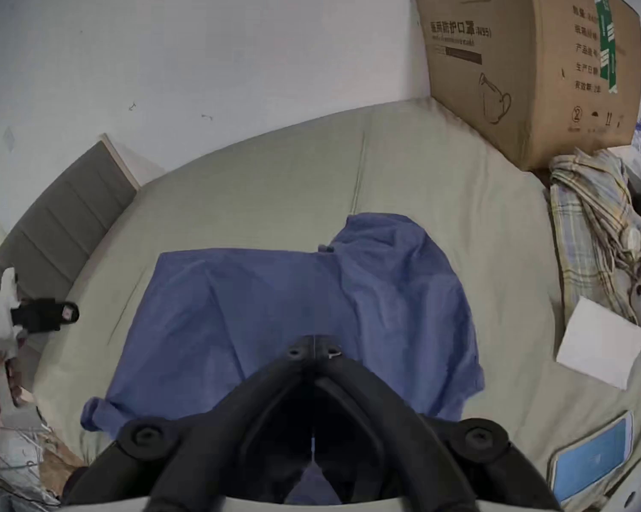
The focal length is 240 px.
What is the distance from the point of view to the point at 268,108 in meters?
0.825

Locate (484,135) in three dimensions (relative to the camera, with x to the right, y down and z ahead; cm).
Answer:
(44.2, -31.0, 49.4)

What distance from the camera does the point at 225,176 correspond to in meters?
0.709

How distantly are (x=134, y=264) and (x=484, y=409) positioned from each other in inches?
30.84

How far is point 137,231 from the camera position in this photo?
0.669m

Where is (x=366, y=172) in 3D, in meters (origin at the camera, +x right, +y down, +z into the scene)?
(0.102, -0.184, 0.507)

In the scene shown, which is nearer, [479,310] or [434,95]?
[479,310]

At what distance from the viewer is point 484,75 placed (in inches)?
15.22

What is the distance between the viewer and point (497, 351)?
222mm

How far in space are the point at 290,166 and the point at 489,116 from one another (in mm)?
553

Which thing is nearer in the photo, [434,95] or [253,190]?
[253,190]

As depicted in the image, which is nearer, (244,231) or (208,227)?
(244,231)

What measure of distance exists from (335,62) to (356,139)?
1.233 feet

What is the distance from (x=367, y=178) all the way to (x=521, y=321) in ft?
1.284

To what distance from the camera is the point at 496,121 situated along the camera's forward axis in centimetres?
42.3

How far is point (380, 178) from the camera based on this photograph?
478 mm

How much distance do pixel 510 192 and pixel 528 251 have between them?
144 mm

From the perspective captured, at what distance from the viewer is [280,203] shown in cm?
51.5

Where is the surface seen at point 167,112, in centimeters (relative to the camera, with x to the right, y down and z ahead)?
(-67.3, -61.7, 78.9)

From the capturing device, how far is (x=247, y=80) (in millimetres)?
729

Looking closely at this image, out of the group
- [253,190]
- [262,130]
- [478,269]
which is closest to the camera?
[478,269]

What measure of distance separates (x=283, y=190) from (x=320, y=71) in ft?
1.825

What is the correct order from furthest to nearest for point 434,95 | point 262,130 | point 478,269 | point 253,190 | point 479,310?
point 262,130, point 434,95, point 253,190, point 478,269, point 479,310
